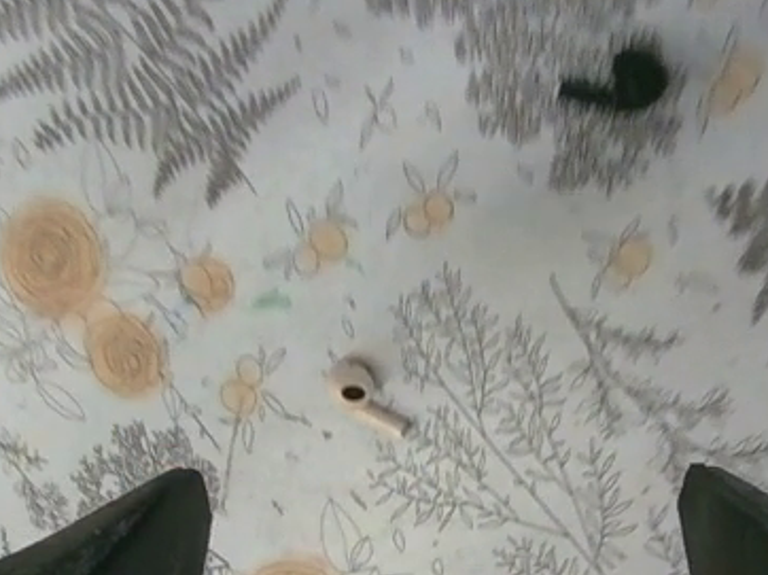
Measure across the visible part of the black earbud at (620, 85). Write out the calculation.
Real size: about 2.5 cm
Edges: (582, 105), (663, 63)
Size in pixels = sqrt((663 - 582)^2 + (105 - 63)^2) = 91 px
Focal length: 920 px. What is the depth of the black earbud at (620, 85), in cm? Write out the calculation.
Depth = focal length * real size / size in pixels = 920 * 2.5 / 91 = 25.3 cm
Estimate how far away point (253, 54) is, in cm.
28.5
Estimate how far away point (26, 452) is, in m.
0.324
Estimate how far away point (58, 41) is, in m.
0.296
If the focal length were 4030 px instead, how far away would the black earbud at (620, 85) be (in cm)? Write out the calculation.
Depth = focal length * real size / size in pixels = 4030 * 2.5 / 91 = 110.7 cm
